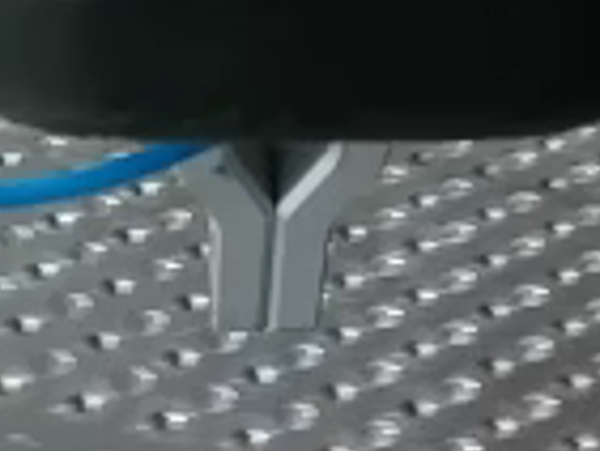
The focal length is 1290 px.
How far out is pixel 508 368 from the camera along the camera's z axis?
1.123ft

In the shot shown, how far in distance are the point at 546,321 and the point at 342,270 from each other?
0.184ft

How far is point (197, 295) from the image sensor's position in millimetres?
336

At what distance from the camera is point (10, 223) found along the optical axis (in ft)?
1.12

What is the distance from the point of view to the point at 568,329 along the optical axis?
0.36m

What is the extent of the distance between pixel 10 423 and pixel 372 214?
0.13 meters

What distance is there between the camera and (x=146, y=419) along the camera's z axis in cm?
30.2

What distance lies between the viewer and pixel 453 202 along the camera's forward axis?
38.8cm

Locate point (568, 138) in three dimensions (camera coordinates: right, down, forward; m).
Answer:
(0.085, -0.028, 0.424)

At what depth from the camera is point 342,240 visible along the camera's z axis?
366mm

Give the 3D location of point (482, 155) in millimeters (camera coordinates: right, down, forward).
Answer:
(56, -22, 408)

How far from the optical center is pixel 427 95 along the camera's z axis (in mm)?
94

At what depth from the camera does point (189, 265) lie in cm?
34.3

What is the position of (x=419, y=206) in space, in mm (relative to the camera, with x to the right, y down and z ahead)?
(35, -6, 384)

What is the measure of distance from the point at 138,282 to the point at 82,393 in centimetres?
4.1
